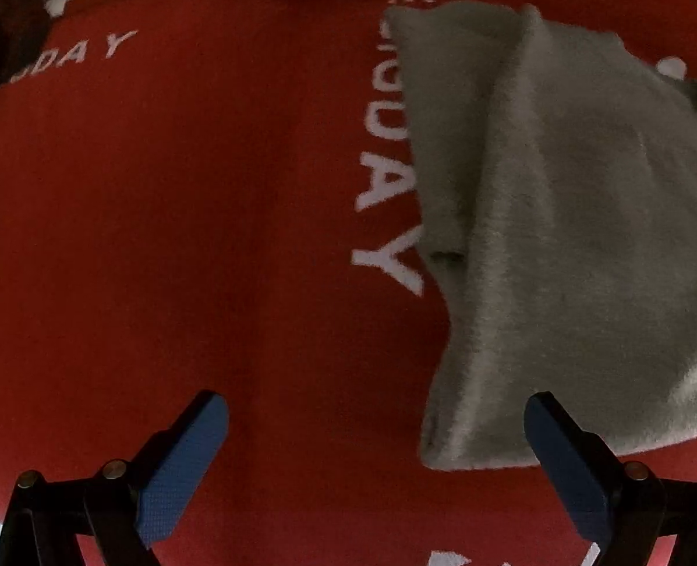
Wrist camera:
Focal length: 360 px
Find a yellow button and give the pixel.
Not in the image
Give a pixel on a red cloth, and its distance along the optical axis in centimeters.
<169, 184>, 16.6 cm
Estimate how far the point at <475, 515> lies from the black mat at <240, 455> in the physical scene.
Not in this picture
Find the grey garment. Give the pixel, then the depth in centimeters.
<576, 242>, 14.5 cm
